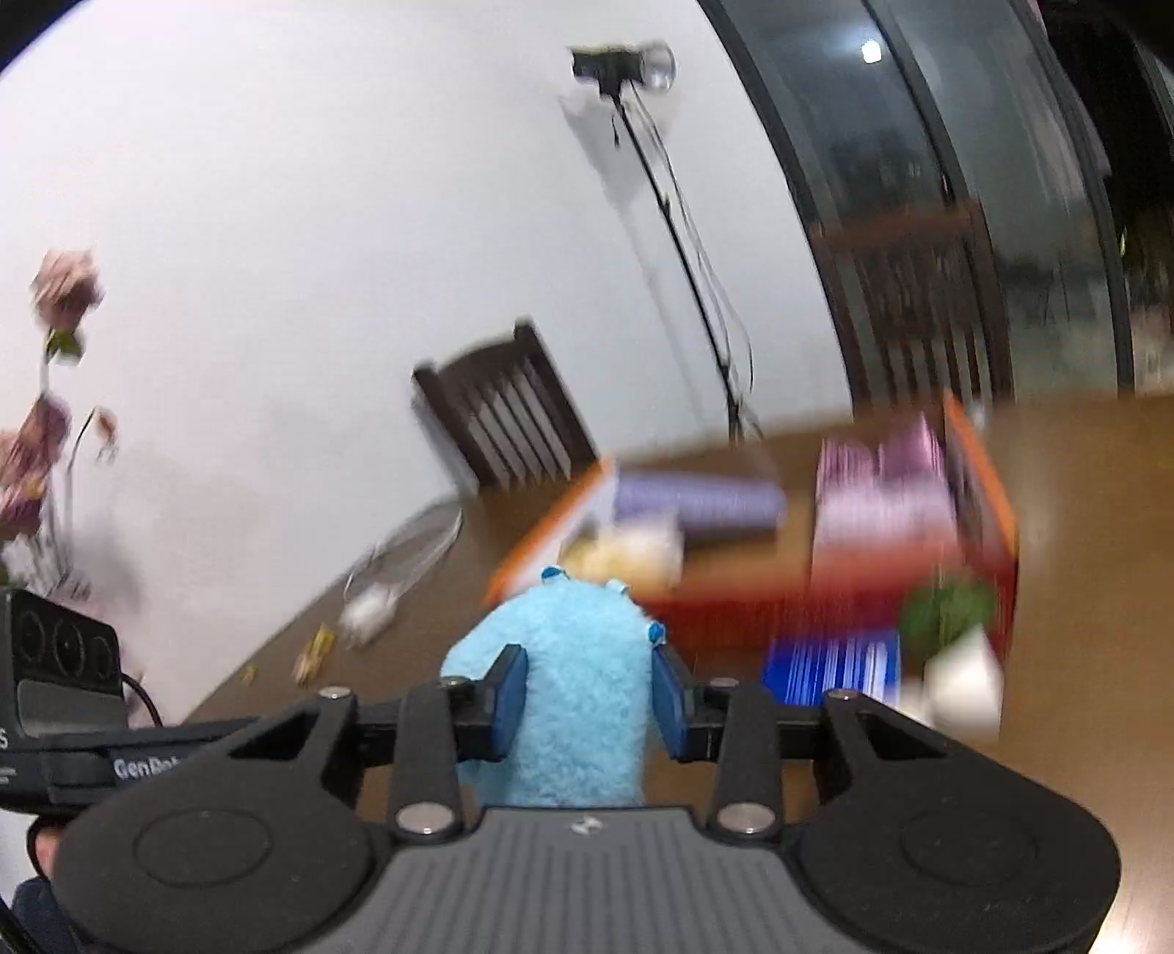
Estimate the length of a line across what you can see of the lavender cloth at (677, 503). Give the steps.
Real size: about 13.6 cm
Opposite edges: (616, 498), (785, 512)
Apparent size = sqrt((785 - 616)^2 + (512 - 498)^2) = 170 px
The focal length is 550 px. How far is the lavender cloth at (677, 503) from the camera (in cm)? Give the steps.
Depth = focal length * real size / apparent size = 550 * 13.6 / 170 = 44.0 cm
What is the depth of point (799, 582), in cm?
25.4
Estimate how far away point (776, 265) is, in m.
1.624
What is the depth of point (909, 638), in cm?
24.3
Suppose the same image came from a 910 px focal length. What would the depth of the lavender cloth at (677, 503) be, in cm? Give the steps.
Depth = focal length * real size / apparent size = 910 * 13.6 / 170 = 72.8 cm
